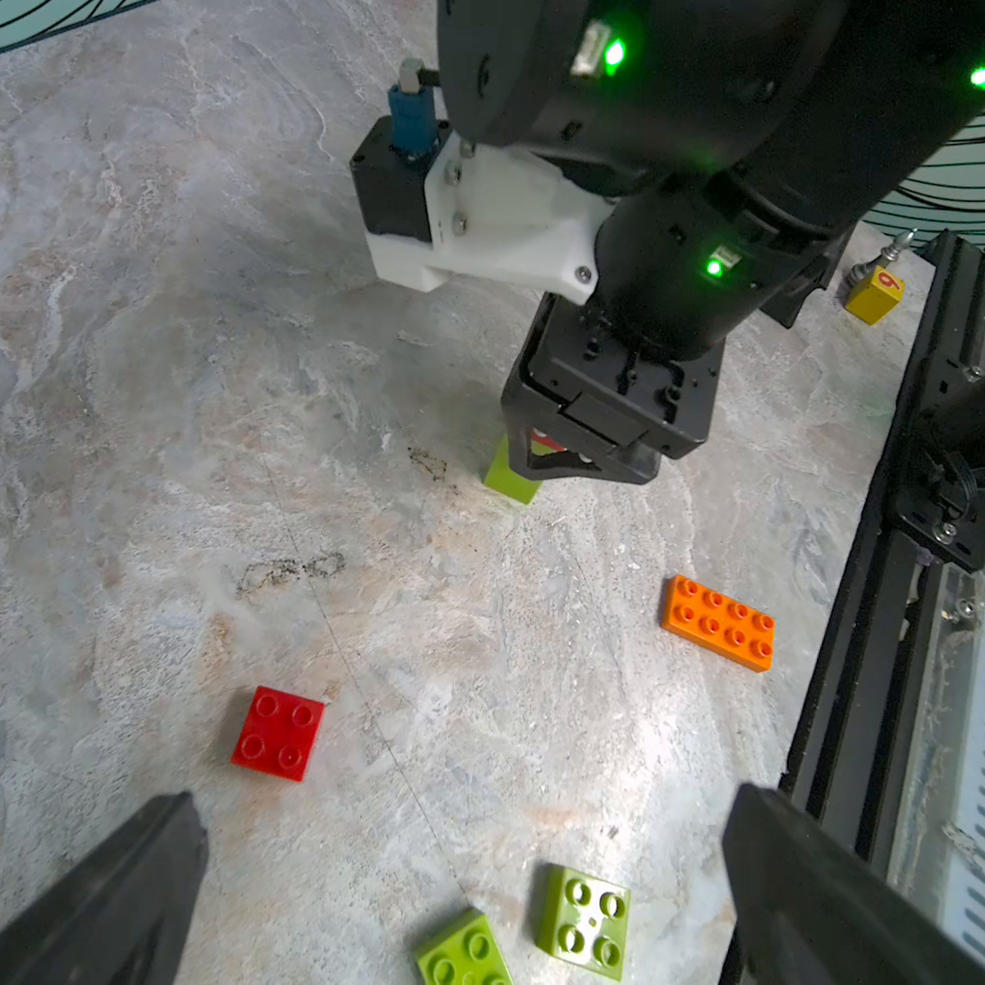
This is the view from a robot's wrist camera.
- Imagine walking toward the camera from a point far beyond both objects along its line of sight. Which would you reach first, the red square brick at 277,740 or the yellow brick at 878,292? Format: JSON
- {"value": "the yellow brick"}
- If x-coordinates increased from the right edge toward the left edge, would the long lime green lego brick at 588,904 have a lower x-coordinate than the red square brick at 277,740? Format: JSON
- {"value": "yes"}
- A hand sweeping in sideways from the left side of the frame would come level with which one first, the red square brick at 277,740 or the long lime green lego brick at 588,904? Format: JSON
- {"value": "the red square brick"}
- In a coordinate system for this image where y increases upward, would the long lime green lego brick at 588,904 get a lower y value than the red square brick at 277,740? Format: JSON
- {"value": "yes"}
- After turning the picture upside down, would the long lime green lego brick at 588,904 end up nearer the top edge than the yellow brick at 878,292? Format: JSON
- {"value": "yes"}
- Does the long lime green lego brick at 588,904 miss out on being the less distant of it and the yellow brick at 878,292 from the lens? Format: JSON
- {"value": "no"}
